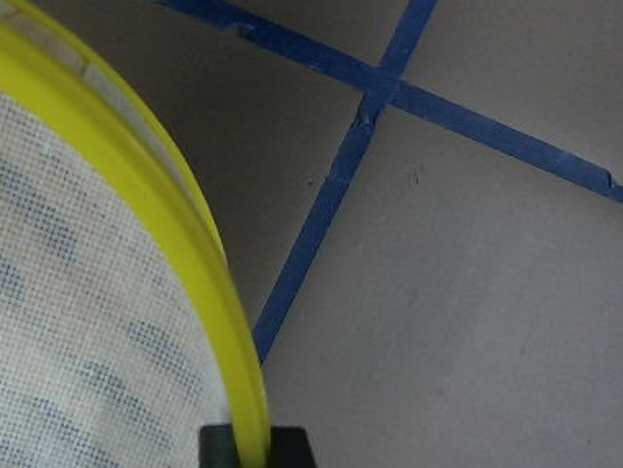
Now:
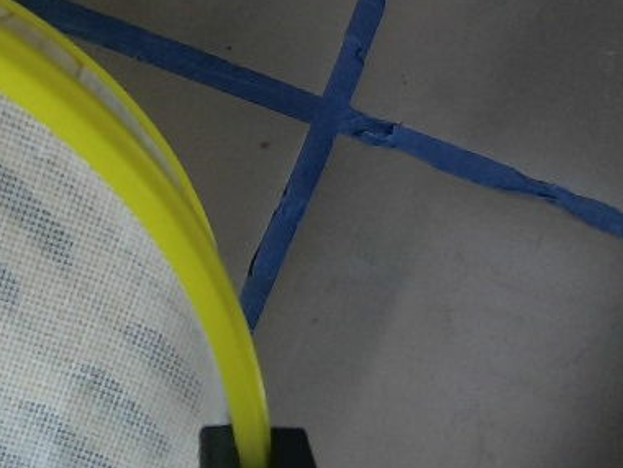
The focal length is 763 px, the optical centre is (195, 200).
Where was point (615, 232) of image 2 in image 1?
out of view
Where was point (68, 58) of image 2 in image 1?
moved
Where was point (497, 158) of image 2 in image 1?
out of view
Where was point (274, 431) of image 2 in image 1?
on the gripper
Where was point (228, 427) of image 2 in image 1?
on the gripper
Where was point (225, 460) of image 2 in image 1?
on the gripper
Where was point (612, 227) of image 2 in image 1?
out of view
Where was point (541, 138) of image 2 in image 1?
out of view
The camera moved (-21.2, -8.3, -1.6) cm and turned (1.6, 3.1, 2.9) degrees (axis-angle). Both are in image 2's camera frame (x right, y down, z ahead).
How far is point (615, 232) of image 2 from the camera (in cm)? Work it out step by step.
Match in image 1: out of view, so can't triangulate
Depth ~ 28.5 cm
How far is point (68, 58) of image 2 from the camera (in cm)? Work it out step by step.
Match in image 1: it moved, so can't triangulate
Depth ~ 13.9 cm
